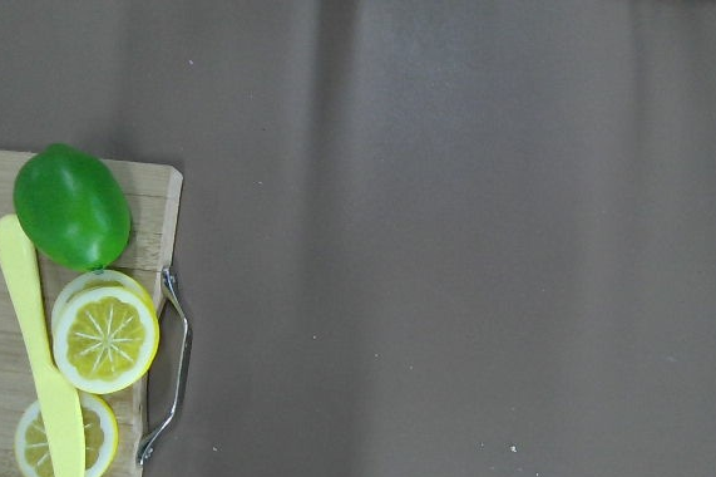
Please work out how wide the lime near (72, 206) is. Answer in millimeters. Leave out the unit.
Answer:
54
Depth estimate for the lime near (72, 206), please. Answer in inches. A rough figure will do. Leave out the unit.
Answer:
12
